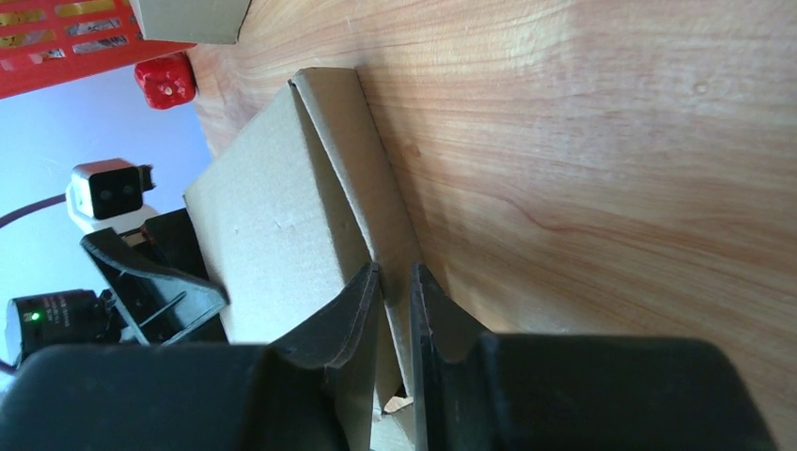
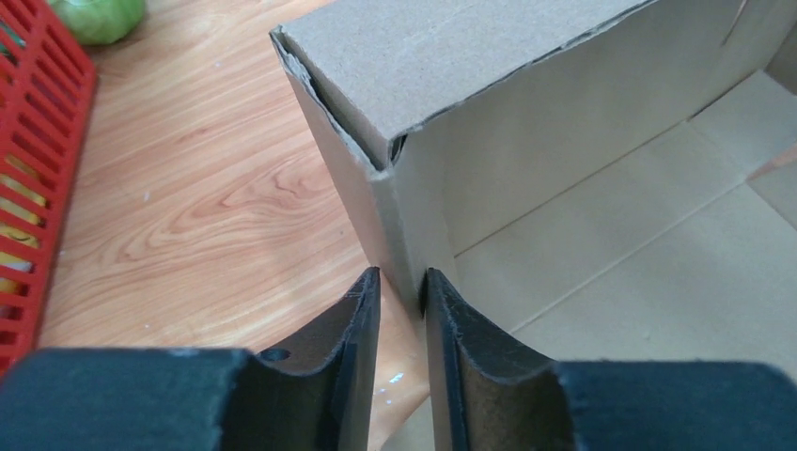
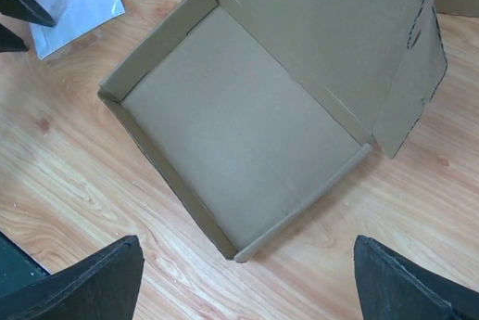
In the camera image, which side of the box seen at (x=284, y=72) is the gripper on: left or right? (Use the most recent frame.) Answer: left
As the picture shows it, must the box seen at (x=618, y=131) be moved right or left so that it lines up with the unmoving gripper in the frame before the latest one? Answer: left
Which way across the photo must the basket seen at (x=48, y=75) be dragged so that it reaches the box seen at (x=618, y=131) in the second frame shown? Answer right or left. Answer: right
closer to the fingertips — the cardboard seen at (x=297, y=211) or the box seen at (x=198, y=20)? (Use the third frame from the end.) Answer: cardboard
